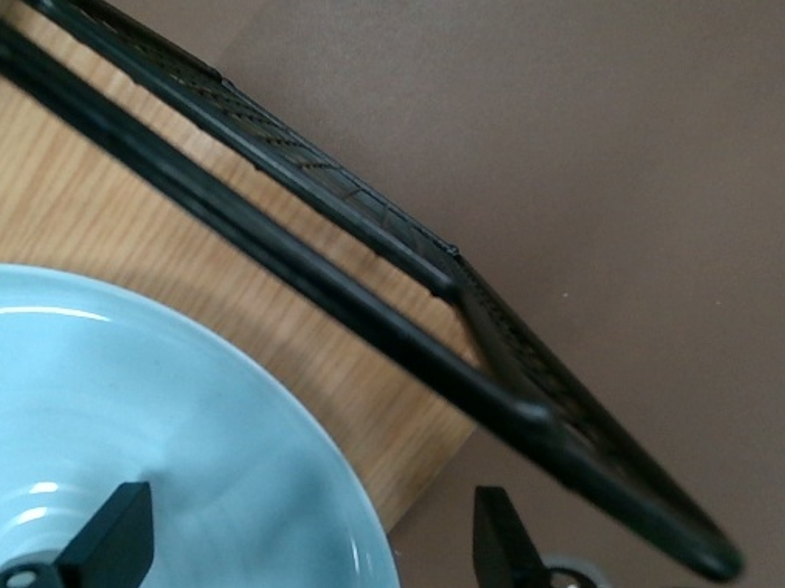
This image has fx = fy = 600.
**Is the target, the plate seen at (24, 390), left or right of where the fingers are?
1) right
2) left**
2)

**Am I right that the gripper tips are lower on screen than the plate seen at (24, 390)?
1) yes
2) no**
1)

